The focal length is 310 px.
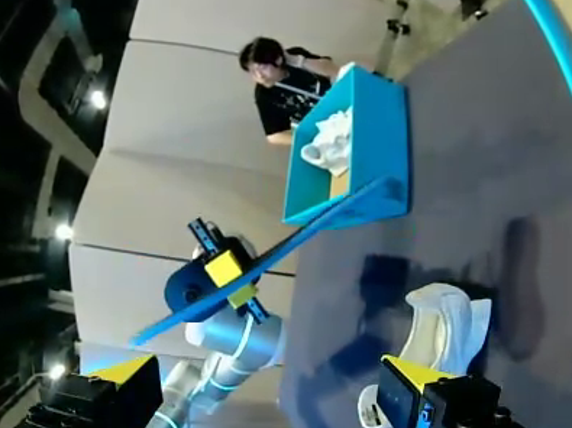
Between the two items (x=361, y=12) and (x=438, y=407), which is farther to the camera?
(x=361, y=12)

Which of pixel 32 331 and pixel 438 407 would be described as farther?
pixel 32 331

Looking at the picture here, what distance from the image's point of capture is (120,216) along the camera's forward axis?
5.435 ft

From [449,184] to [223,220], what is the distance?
156.2cm

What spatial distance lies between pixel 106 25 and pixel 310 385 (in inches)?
220.64

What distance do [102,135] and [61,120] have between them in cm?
86.9

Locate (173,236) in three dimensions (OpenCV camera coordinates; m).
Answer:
(-0.668, 0.124, 1.722)

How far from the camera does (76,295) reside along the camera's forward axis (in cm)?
157.0

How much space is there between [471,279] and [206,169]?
1851 millimetres

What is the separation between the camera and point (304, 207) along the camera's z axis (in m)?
0.899

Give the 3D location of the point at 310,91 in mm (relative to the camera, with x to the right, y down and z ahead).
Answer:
(143, -695, 1629)

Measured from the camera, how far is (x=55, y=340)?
4.091m

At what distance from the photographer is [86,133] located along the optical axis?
440.6 centimetres

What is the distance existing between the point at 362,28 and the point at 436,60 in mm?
1838

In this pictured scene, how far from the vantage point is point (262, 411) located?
6.618 feet

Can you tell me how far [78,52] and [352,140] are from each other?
555.5cm

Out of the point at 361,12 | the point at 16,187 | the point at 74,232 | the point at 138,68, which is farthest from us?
the point at 16,187

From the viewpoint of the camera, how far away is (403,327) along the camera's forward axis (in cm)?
50.9

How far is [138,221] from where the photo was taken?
1.683 metres

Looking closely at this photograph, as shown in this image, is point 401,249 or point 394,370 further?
point 401,249

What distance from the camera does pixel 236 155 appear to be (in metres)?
2.067

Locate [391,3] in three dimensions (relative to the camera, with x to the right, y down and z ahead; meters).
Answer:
(0.855, -1.716, 1.918)

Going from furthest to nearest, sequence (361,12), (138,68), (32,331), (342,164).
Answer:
1. (32,331)
2. (361,12)
3. (138,68)
4. (342,164)
